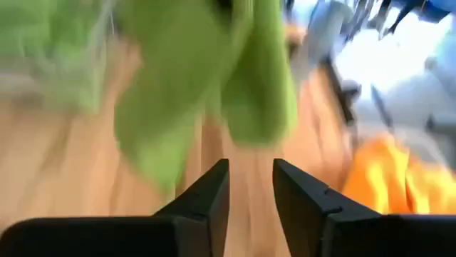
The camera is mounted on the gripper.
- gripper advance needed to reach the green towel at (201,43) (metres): 0.034
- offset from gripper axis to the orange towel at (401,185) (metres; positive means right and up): (0.217, -0.123)
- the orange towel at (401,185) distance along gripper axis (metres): 0.166
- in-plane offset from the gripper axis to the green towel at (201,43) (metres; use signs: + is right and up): (-0.026, 0.055)
